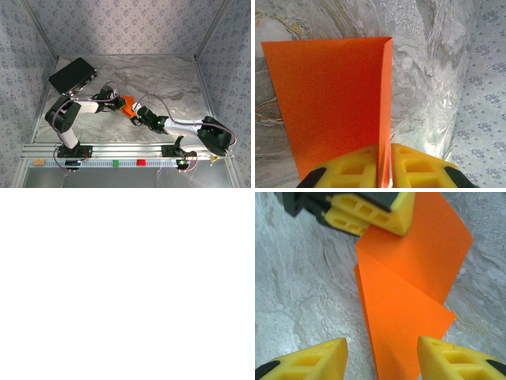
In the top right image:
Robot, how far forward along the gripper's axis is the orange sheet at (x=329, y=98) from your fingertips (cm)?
~0.6 cm
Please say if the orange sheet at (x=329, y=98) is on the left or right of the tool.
left
